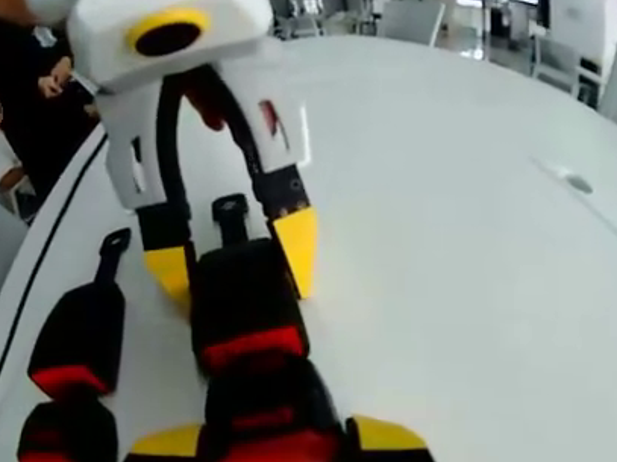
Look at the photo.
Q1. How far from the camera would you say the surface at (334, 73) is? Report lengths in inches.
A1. roughly 24.1 inches

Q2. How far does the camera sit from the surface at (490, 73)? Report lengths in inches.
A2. roughly 27.3 inches

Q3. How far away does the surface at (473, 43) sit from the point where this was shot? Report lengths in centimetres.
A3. roughly 433.4 centimetres

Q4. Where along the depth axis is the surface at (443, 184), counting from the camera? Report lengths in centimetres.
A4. roughly 25.6 centimetres

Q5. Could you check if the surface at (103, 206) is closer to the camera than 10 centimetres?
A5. no

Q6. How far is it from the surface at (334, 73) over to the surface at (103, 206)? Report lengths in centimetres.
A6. roughly 51.8 centimetres

